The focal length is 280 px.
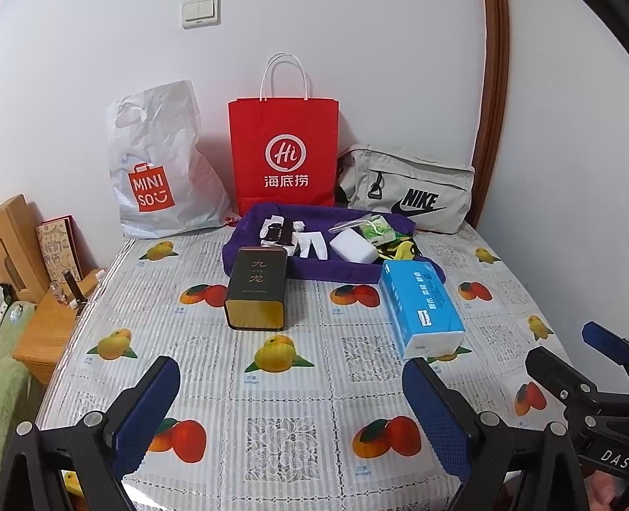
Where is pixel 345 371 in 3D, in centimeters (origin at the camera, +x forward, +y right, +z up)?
(33.5, 4.2, -14.7)

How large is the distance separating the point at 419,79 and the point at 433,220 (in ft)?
1.287

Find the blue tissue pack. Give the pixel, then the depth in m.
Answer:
[422, 309], 0.358 m

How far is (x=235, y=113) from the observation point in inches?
19.79

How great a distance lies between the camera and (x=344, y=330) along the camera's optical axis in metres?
0.397

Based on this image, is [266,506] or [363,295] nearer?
[266,506]

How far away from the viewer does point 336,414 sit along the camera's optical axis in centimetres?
28.7

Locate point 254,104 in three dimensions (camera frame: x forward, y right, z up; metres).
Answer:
(0.499, -0.113, 0.308)

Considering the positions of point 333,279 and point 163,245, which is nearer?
point 333,279

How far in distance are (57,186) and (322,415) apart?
91.7 centimetres

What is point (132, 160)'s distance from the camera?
16.84 inches

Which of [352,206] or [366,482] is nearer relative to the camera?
[366,482]

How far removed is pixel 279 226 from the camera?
554mm

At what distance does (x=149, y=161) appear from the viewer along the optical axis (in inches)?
17.07

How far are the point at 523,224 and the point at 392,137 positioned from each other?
1.470ft

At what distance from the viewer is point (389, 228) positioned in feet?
1.673

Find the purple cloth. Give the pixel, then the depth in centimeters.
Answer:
(323, 274), 47.3 centimeters

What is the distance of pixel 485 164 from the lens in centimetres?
74.2

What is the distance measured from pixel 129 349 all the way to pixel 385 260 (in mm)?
419
